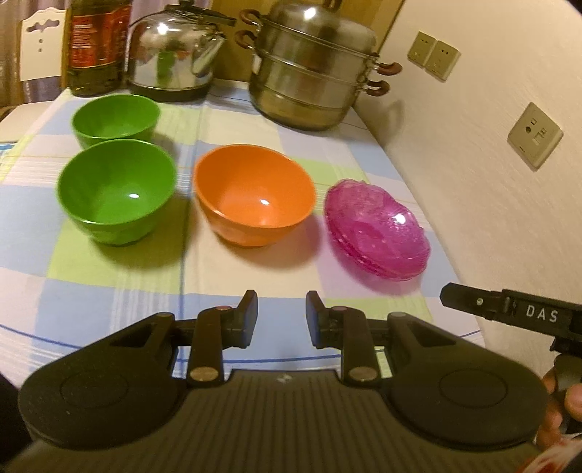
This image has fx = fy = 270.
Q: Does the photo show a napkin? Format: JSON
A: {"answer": false}
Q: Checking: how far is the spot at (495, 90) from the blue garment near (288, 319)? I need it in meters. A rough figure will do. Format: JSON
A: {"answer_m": null}
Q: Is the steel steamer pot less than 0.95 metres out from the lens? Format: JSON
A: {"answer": true}
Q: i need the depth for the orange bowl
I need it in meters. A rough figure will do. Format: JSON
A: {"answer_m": 0.38}
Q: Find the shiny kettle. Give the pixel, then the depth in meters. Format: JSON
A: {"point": [171, 55], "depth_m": 0.46}
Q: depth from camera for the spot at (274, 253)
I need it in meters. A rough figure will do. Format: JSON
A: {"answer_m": 0.35}
